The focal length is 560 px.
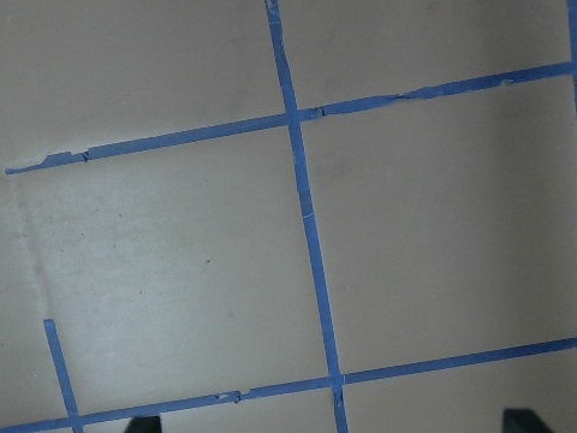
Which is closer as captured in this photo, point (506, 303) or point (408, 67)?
point (408, 67)

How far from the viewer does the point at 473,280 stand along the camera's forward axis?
0.495m

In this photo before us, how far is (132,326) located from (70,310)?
5.7cm

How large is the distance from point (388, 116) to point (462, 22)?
9.4 cm

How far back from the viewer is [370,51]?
0.459 m

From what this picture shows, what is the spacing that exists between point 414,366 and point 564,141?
0.235 metres

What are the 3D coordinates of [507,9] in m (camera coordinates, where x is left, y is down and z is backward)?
(-0.177, -0.167, -0.453)

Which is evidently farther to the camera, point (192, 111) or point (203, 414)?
point (203, 414)

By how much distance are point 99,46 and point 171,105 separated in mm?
74

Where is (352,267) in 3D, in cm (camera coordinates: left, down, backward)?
(-5.7, 4.5, -49.3)

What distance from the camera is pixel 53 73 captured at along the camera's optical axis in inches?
18.23

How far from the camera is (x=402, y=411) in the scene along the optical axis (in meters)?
0.517

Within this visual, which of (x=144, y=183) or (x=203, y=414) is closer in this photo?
(x=144, y=183)

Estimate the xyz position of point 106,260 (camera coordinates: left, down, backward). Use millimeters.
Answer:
(160, 39, -491)

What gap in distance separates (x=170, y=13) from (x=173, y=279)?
22.4 centimetres

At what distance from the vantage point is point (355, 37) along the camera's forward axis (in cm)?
45.8

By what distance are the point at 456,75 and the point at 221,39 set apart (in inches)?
7.67

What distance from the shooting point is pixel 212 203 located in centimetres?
48.2

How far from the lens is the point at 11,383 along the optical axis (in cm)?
51.1

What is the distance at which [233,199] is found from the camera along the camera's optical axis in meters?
0.482

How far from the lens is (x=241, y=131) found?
0.471 m
